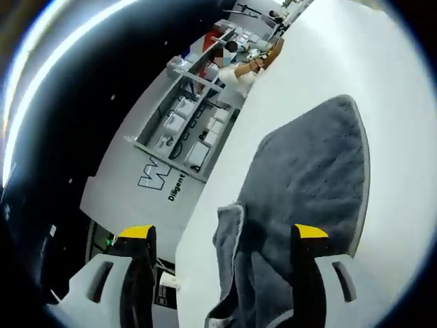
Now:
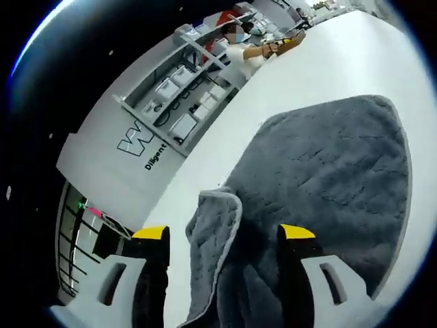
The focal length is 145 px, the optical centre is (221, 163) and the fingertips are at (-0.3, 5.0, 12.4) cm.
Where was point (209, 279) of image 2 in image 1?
[229, 266]
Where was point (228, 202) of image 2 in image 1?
[235, 211]
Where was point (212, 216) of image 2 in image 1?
[227, 222]
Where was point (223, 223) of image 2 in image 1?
[234, 224]
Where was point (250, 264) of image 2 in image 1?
[256, 251]
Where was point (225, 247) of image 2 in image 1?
[236, 240]
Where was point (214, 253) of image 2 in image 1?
[231, 246]
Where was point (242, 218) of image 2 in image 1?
[245, 218]
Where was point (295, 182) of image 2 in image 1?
[281, 187]
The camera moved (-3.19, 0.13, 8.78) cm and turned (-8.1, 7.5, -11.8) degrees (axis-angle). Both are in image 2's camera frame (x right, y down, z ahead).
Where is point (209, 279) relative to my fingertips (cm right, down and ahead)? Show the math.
Same point in image 1: (229, 266)
Lens distortion: too large to triangulate
Depth by eye: about 13.3 cm
Right of the camera: about -1.4 cm
Down from the camera: about 13.9 cm
Offset = (right, down, depth) - fingertips = (-1.4, 13.9, 13.3) - (-0.3, 5.0, 12.4) = (-1.1, 8.9, 0.9) cm
Between the fingers? no
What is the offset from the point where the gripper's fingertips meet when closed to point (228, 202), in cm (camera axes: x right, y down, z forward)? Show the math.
Same point in image 1: (235, 211)
Lens distortion: small
With the camera's turn undone = (235, 211) rotated by (8.1, -7.5, 11.8) degrees = (208, 189)
Shift in x = 208 - 228 = -20 px
Pixels from centre = 208 - 221 = -13 px
Depth = (focal length * move right - pixels from centre * move ahead) / shift = (145 * (-3.19) - (-13) * 8.78) / (-20) = (-462.55 - (-114.14)) / (-20) = -348.41 / (-20) = 17.4 cm
Right of the camera = (x - centre x) * depth / focal length = (228 - 221) * 17.4 / 145 = 0.8 cm
Down from the camera = (y - centre y) * depth / focal length = (202 - 163) * 17.4 / 145 = 4.7 cm
Offset = (right, down, depth) - fingertips = (0.8, 4.7, 17.4) - (-0.3, 5.0, 12.4) = (1.1, -0.3, 5.0) cm
Between the fingers? no
